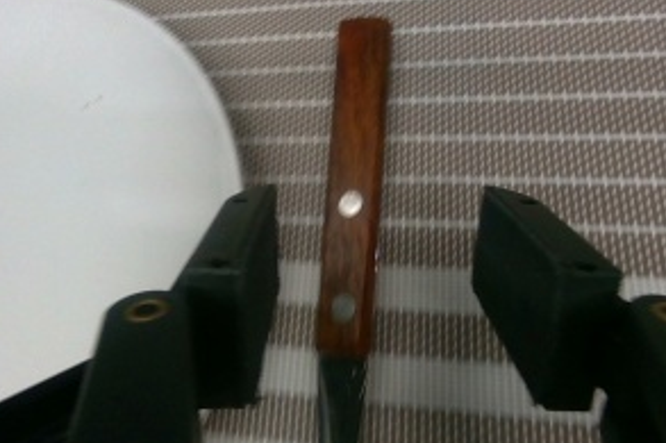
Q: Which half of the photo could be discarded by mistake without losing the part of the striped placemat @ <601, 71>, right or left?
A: Left
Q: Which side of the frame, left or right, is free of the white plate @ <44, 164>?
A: Right
